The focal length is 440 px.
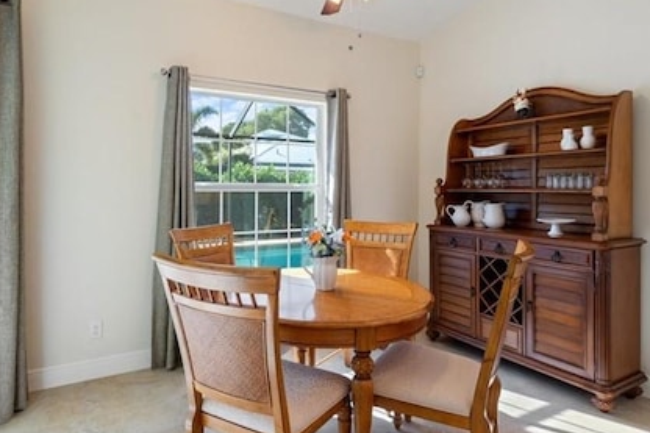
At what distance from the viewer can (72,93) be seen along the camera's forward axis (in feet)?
8.84

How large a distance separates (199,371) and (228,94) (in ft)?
7.56

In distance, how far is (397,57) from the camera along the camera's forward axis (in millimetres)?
4247

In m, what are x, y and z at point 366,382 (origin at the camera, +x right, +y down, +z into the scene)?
(0.16, 0.67, 1.84)

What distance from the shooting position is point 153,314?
117 inches

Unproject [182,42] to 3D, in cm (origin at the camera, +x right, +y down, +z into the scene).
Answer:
(-106, -127, 307)

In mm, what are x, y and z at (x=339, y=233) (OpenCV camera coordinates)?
(64, 82, 2217)

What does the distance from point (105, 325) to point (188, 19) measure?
2261mm

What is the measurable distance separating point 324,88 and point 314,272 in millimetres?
2109

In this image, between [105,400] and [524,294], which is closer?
[105,400]

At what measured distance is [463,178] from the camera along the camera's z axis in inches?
156

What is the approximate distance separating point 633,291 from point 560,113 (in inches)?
49.5

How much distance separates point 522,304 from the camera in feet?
10.2

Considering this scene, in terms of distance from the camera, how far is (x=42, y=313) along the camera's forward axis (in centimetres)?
270

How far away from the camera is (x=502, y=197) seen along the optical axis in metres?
3.75

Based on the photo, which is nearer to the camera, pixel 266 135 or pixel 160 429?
pixel 160 429

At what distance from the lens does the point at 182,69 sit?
295 cm

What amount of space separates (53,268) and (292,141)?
2.08 metres

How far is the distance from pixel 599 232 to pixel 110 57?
3307 millimetres

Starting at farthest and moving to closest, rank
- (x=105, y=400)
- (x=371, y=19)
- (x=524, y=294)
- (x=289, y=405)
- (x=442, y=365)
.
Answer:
(x=371, y=19), (x=524, y=294), (x=105, y=400), (x=442, y=365), (x=289, y=405)

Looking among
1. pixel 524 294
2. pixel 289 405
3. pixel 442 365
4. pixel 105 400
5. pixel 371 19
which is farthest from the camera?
pixel 371 19

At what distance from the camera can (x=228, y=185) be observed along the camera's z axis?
3.45 meters

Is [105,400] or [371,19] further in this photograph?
[371,19]
